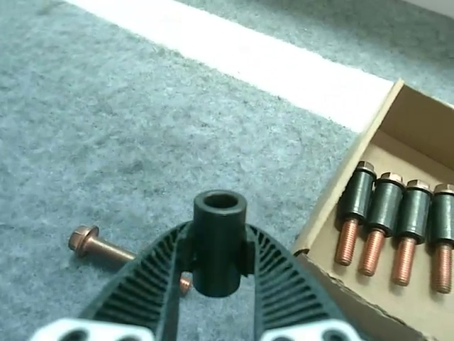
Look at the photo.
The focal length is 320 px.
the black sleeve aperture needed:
1.8 centimetres
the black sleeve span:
3.8 centimetres
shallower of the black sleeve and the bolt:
The black sleeve
